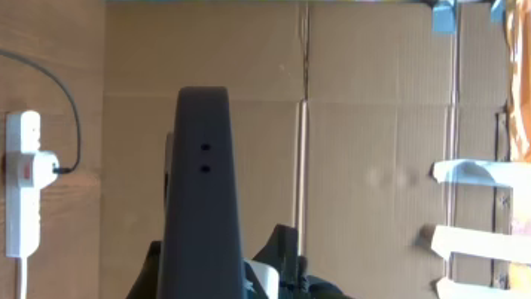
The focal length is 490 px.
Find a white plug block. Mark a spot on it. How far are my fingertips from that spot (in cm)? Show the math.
Where the fingertips would meet: pixel (201, 280), depth ≈ 9.5 cm
White plug block: pixel (31, 162), depth ≈ 65.4 cm
Ahead = object depth − fingertip depth = 65.4 − 9.5 = 55.9 cm
Right of the fingertips ≈ -23.6 cm
Down from the fingertips ≈ 3.9 cm
Straight-line distance = √(ahead² + right² + down²) = √(55.9² + (-23.6)² + 3.9²) = 60.8 cm
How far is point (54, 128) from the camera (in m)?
0.82
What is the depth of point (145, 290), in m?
0.08
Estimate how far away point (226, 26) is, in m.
1.04
